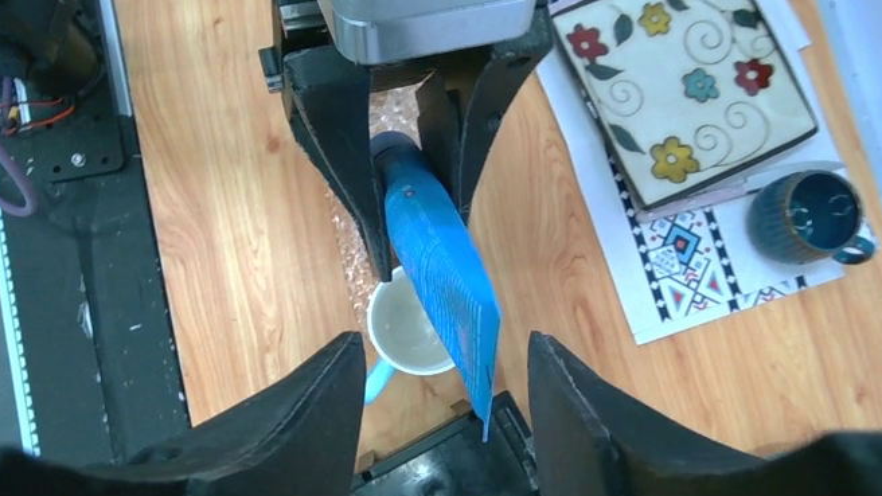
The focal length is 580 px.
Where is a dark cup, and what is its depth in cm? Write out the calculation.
Location: (810, 217)
Opposite edges: (811, 171), (811, 261)
Size in pixels = 261 - 171 = 90 px
Real size ~ 8.3 cm
Depth = focal length * real size / size in pixels = 580 * 8.3 / 90 = 53.5 cm
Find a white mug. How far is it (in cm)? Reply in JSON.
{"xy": [406, 335], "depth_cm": 46.4}
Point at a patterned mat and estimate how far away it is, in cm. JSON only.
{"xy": [689, 260], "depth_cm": 55.8}
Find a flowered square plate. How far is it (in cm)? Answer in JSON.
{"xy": [682, 85], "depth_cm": 56.9}
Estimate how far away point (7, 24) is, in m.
0.379
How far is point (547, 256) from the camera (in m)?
0.544
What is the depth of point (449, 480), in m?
0.501
